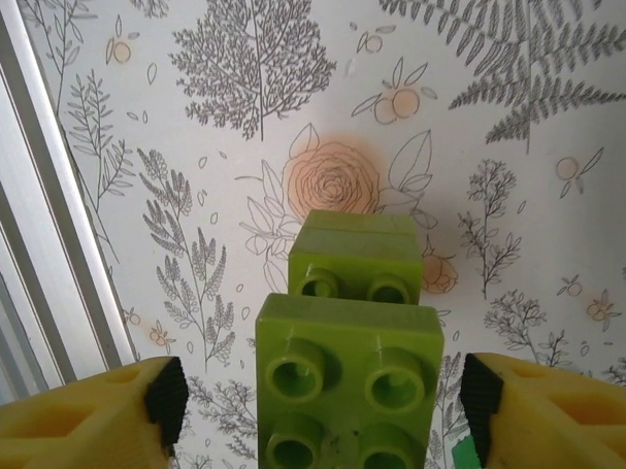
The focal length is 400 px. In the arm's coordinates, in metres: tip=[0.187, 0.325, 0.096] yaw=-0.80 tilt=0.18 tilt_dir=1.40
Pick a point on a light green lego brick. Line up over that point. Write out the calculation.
Light green lego brick: at (348, 368)
Spot straight below the gripper: (324, 374)
Offset right in the picture ≈ 0.006 m
Offset up in the picture ≈ 0.012 m
Picture right, in the arm's axes = (cos(yaw), sin(yaw)) = (cos(-0.80), sin(-0.80)) = (0.697, -0.717)
Picture up, in the arm's axes = (-sin(yaw), cos(yaw)) = (0.717, 0.697)
Move = offset right × picture right + offset up × picture up = 0.006 × (0.697, -0.717) + 0.012 × (0.717, 0.697) = (0.013, 0.004) m
Goal = tip + move = (0.187, 0.325) + (0.013, 0.004) = (0.200, 0.329) m
Length of the move = √(0.013² + 0.004²) = 0.014 m
Lined up already (within 0.02 m)? 0.014 < 0.02, so yes
